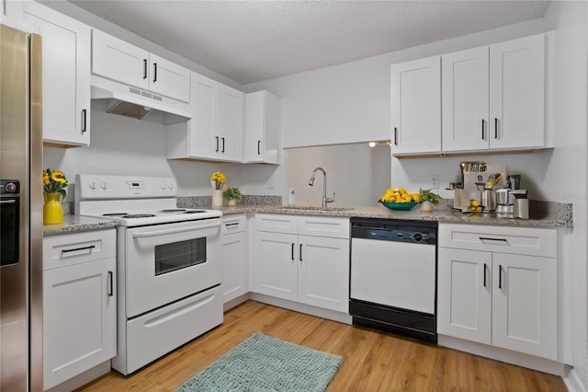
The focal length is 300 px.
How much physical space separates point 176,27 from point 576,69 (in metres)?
2.77

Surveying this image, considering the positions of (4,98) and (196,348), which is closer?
(4,98)

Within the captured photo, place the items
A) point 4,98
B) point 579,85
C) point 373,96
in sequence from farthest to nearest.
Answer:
1. point 373,96
2. point 579,85
3. point 4,98

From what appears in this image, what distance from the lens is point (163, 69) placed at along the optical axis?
2.53m

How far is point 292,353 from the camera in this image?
2.10 metres

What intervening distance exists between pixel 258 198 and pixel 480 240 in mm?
2460

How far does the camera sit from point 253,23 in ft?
8.02

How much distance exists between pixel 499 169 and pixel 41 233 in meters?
2.92

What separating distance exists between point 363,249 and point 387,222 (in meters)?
0.30

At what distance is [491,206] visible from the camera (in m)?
2.36

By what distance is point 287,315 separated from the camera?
279cm

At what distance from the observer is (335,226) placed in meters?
2.61

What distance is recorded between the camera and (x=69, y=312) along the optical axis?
1.64m

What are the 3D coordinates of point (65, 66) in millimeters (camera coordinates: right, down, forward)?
(-1427, -807, 1896)

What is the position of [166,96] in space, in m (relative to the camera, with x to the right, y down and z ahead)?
(-1.07, -0.84, 2.56)

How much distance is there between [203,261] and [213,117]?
4.78 ft

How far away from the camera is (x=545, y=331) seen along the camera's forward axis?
1.87 metres

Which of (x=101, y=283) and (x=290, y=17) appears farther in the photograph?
(x=290, y=17)

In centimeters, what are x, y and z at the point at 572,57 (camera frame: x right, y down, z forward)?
(161, -80, 175)

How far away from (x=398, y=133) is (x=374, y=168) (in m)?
0.53

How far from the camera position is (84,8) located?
7.48 feet

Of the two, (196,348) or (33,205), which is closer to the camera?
(33,205)

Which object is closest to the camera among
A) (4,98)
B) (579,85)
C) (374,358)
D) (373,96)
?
(4,98)
